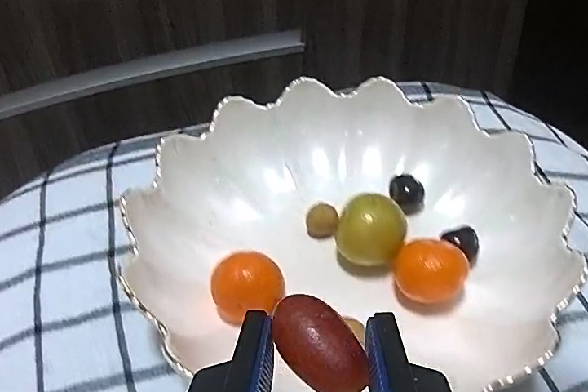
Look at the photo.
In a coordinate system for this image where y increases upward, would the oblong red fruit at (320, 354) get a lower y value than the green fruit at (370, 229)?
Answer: yes
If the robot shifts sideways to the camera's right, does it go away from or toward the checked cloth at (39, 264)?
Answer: away from
